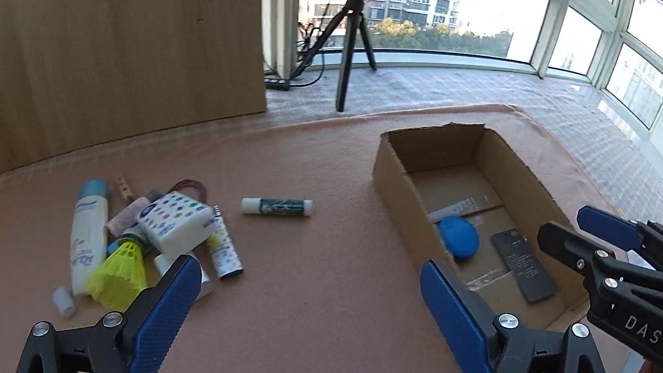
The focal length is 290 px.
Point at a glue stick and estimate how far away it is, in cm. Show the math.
Pixel: (276, 206)
Opposite edges: (240, 206), (311, 209)
Size in pixels = √((311 − 240)² + (209 − 206)²) = 71 px
True size ≈ 7.2 cm
Depth = focal length × true size / size in pixels = 290 × 7.2 / 71 = 29.4 cm
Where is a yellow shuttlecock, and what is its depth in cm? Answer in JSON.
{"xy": [120, 269], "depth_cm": 18.8}
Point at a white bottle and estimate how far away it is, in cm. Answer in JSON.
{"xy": [86, 231], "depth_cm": 22.9}
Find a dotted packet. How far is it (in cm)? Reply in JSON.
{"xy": [175, 219], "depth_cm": 22.4}
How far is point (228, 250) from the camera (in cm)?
25.1
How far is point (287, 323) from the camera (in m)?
0.216
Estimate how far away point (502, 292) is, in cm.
22.6
